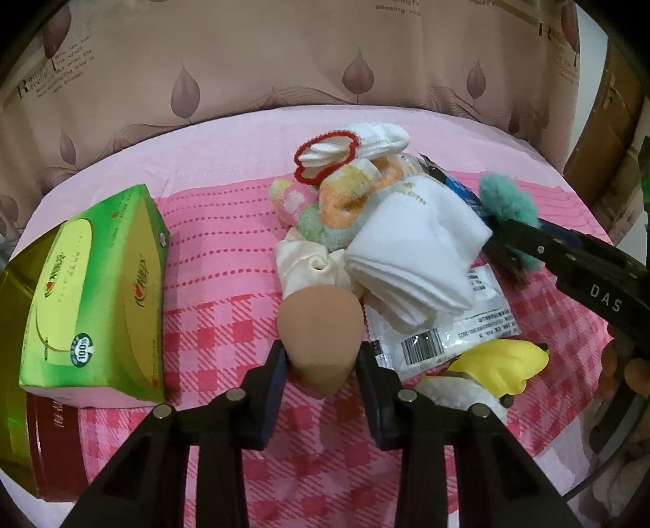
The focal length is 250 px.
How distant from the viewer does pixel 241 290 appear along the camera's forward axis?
0.153 m

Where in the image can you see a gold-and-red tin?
(24, 406)

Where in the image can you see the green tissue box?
(98,301)

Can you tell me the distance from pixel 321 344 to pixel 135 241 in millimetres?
118

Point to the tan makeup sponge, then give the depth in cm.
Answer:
(321, 325), 10.7 cm

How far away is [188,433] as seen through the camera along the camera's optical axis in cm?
6.1

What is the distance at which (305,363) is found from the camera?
10.2cm

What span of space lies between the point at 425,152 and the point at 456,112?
24.9cm

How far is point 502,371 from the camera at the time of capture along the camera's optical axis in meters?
0.084

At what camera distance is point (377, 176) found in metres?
0.135

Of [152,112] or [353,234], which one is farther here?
[152,112]

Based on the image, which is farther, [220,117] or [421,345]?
[220,117]

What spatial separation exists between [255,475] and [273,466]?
0.011m

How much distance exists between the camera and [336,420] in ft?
0.371

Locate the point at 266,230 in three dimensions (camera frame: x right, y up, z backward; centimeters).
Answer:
(-4.1, 3.7, -18.4)

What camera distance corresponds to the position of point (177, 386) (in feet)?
0.390

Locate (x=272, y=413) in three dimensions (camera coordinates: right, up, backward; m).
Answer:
(-0.017, -0.047, -0.078)

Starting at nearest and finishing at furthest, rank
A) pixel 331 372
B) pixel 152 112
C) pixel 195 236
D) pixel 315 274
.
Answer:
pixel 331 372 < pixel 315 274 < pixel 195 236 < pixel 152 112

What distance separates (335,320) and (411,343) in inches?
1.85

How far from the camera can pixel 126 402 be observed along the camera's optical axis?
9.2cm
